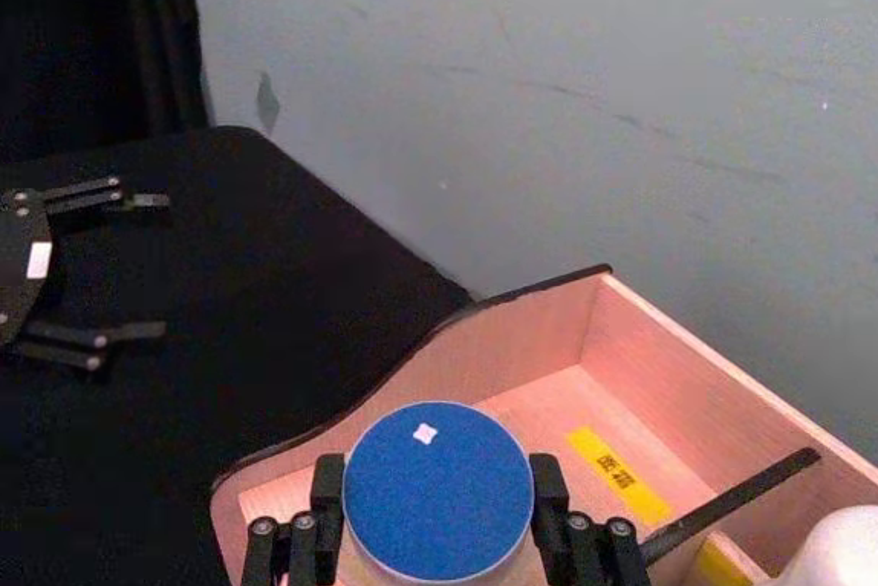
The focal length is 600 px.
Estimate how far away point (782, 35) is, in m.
0.242
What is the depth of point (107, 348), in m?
0.262
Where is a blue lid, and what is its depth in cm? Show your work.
Location: (436, 488)
Endpoints: (343, 492), (533, 492)
Apparent span = 533 - 343 = 190 px
Actual span ~ 4.6 cm
Depth = focal length * actual span / apparent span = 600 * 4.6 / 190 = 14.5 cm
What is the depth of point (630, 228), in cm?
33.9
